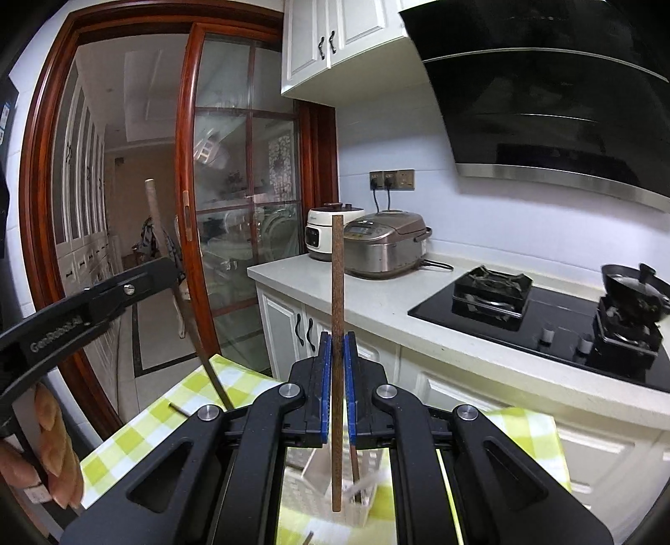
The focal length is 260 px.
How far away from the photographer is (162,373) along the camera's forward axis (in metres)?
1.524

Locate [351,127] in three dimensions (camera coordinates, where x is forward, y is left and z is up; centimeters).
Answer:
(123.6, -7.8, 81.4)

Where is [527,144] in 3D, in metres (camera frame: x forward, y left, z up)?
(0.558, -0.590, 0.411)

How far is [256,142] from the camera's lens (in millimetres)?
1160

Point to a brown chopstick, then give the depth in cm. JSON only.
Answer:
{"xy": [337, 336], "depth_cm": 11.7}

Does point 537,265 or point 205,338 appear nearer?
point 537,265

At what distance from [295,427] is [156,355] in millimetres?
2346

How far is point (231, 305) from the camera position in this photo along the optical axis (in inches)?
49.73

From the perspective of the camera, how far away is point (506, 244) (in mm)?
828

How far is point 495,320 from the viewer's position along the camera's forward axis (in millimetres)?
536

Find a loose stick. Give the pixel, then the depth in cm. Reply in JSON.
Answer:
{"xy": [178, 408], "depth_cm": 41.8}

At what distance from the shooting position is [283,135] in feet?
4.145

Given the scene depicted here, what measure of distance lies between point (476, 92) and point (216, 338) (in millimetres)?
1489

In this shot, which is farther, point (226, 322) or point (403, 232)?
point (226, 322)

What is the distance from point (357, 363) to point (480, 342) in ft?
1.567

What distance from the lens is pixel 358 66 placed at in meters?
0.762

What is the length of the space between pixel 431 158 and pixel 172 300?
3.356 metres

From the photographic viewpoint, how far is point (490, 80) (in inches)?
19.13

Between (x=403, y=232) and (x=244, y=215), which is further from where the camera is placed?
(x=244, y=215)
